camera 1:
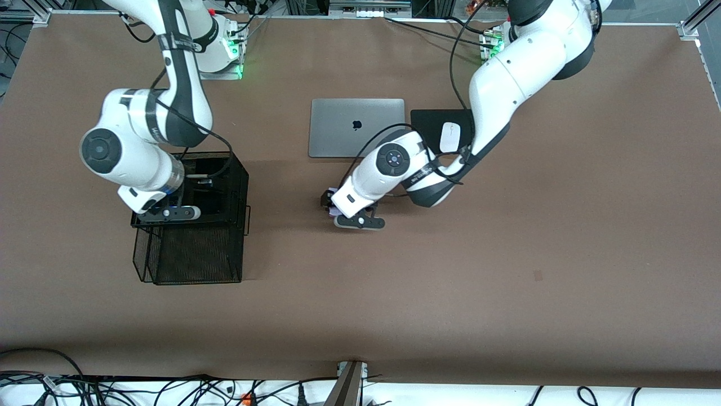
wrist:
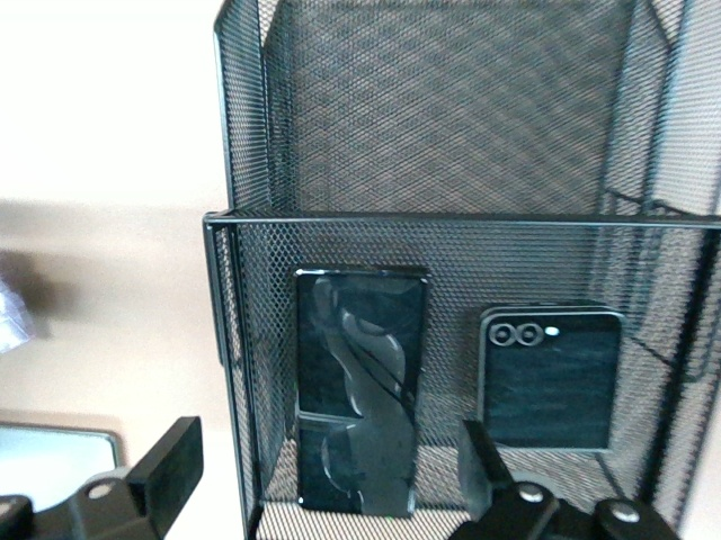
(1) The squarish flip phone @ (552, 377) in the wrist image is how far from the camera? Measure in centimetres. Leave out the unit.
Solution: 22.5
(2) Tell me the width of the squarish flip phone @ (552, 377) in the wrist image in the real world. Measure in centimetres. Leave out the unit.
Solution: 7.0
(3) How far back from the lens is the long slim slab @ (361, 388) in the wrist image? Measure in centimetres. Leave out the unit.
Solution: 23.8
